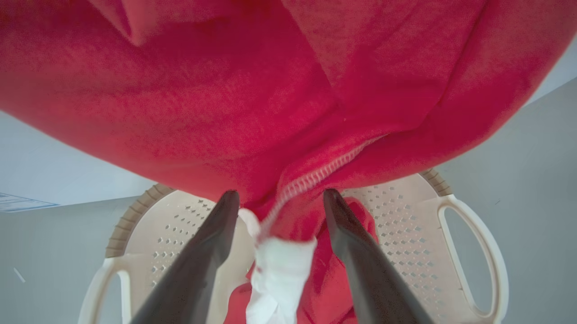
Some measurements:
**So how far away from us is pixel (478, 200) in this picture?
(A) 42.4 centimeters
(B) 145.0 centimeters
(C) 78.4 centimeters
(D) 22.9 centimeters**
A

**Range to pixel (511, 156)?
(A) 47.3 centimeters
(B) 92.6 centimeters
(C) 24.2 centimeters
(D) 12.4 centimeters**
A

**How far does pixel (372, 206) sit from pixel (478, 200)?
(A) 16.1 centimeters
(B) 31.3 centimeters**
B

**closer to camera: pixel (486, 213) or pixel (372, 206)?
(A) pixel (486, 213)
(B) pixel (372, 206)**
B

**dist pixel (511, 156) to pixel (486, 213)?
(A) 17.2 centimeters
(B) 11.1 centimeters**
A

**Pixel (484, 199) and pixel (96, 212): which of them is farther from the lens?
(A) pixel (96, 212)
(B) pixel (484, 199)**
B

